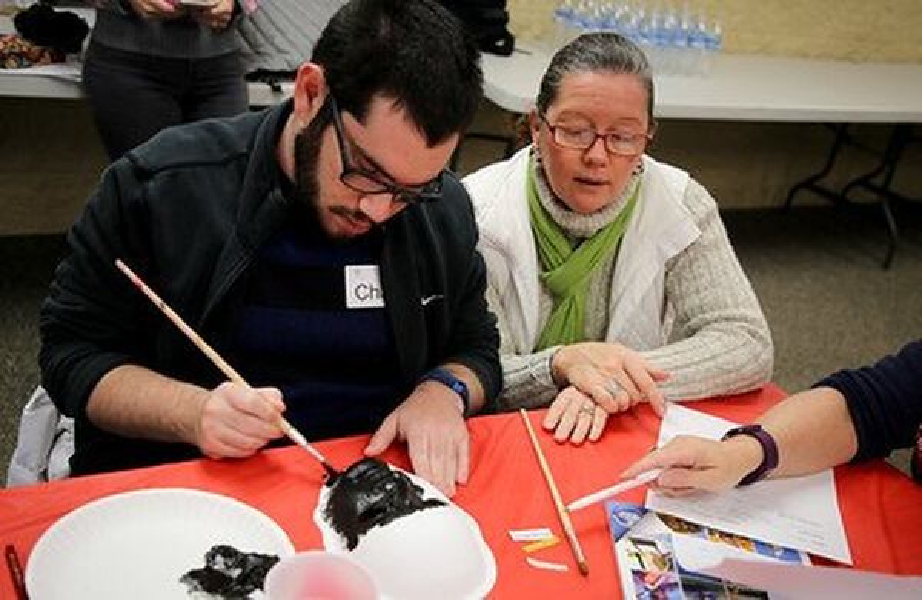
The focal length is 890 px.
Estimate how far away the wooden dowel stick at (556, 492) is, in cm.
113.1
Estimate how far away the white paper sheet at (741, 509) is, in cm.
121.0
